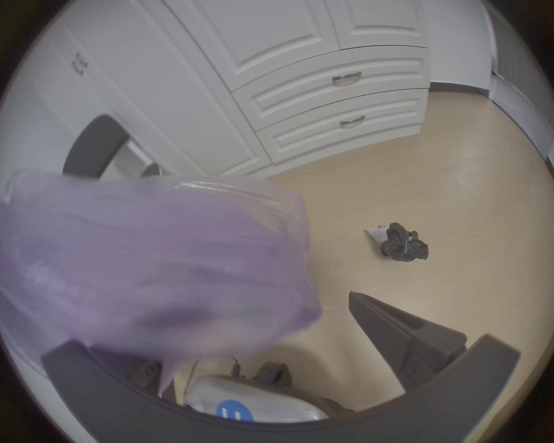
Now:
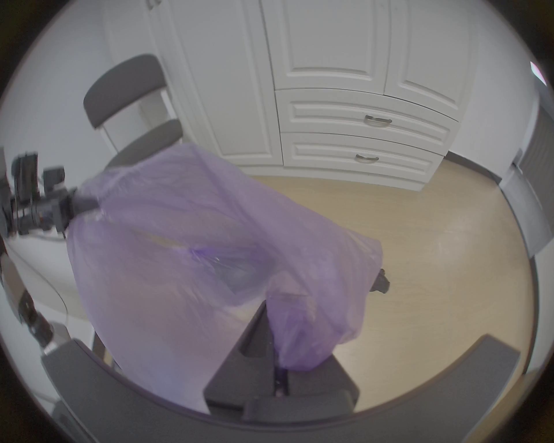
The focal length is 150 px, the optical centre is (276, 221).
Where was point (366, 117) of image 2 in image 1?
[334, 79]
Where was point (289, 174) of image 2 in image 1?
[282, 169]
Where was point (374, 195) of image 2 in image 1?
[376, 155]
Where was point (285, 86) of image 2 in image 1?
[239, 84]
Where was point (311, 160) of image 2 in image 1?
[298, 146]
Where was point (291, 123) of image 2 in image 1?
[261, 118]
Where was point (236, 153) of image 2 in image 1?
[223, 170]
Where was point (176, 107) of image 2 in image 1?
[148, 152]
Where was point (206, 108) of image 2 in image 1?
[175, 141]
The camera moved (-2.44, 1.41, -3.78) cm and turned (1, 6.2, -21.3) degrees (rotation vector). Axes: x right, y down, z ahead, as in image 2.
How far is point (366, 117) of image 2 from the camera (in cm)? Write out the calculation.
Same point in image 1: (334, 79)
Lens distortion: too large to triangulate
Estimated depth ≈ 44.2 cm
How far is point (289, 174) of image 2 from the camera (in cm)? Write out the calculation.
Same point in image 1: (282, 169)
Lens distortion: small
Without the rotation = (282, 169) rotated by (-1, -6.2, 21.3) degrees = (284, 175)
Shift in x = 284 − 289 = -5 px, too small to triangulate
Estimated depth ≈ 79.7 cm
